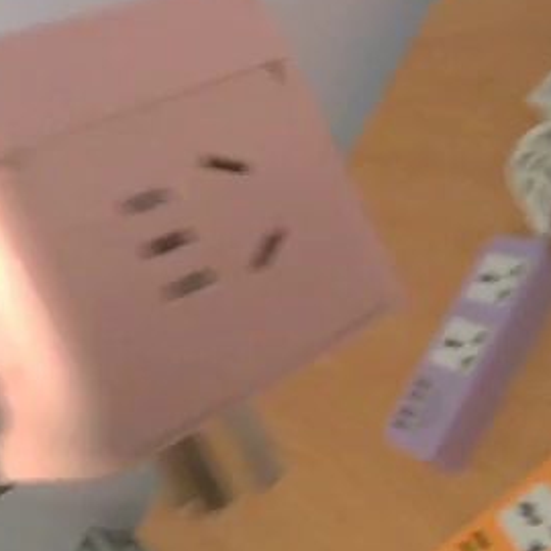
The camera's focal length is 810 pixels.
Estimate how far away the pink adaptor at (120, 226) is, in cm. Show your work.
Physical size ≈ 6.0 cm
Edges: (31, 30), (208, 418)
Size in pixels = √((208 - 31)² + (418 - 30)²) = 426 px
Depth = focal length · physical size / size in pixels = 810 · 6.0 / 426 = 11.4 cm
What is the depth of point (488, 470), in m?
0.502
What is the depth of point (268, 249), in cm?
12.2
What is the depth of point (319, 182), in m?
0.127
